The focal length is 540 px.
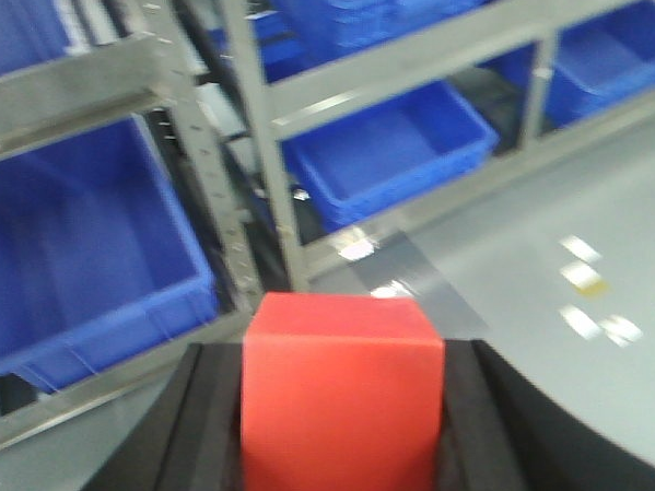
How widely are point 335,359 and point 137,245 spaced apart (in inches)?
44.94

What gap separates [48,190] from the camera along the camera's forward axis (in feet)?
4.013

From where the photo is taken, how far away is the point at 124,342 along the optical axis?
97.6 centimetres

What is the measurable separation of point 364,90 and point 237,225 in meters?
0.348

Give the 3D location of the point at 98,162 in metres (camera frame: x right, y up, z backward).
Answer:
(-0.517, 0.188, -1.232)

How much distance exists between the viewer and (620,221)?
127.6 cm

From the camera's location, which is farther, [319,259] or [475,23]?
[319,259]

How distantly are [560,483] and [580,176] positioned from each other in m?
1.480

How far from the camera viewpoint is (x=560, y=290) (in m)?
1.177

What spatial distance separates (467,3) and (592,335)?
0.692m

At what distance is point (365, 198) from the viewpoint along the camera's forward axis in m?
1.154

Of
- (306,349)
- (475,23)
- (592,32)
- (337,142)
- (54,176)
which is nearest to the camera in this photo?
(306,349)

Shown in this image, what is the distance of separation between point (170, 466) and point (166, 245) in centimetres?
112.0

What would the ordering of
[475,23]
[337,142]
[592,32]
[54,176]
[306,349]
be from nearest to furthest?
[306,349], [475,23], [54,176], [337,142], [592,32]

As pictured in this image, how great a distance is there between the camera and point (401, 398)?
3.81 inches

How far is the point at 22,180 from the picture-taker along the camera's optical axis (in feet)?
3.877

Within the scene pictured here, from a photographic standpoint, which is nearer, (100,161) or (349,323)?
(349,323)

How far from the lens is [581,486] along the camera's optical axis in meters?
0.066

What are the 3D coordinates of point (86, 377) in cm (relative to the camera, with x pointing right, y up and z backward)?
(-44.1, -24.2, -100.9)

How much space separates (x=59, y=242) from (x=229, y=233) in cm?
40.0

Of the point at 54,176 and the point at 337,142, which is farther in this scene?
the point at 337,142

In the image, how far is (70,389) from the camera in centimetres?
100.5

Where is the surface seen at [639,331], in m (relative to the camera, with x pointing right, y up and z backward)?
(0.622, -0.173, -1.087)
